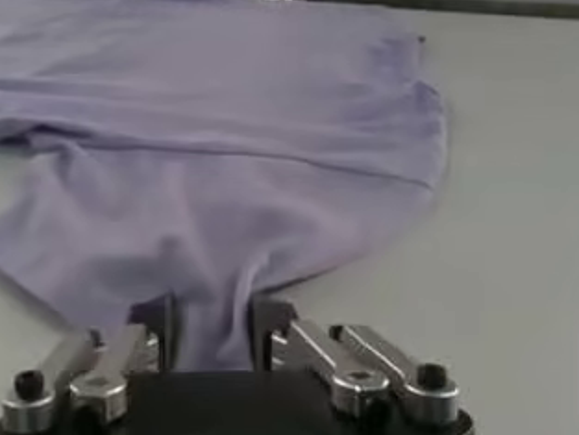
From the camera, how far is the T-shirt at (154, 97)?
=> 0.413 metres.
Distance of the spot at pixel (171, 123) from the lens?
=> 0.380 metres.
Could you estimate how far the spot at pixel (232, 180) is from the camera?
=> 0.334 metres.
